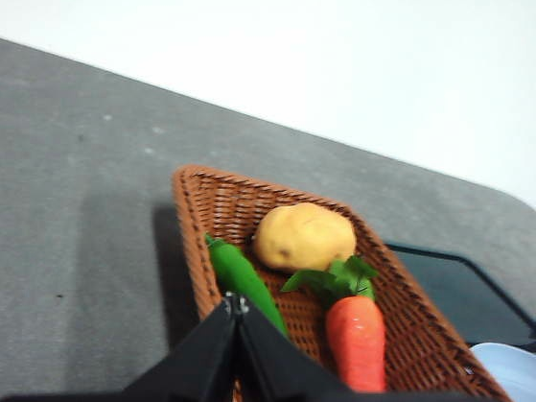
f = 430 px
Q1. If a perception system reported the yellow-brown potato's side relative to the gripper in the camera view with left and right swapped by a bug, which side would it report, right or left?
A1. Left.

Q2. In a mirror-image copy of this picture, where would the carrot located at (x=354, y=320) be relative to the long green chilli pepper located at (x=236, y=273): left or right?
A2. Left.

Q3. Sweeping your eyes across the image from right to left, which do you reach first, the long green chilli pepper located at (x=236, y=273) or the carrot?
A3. The carrot.

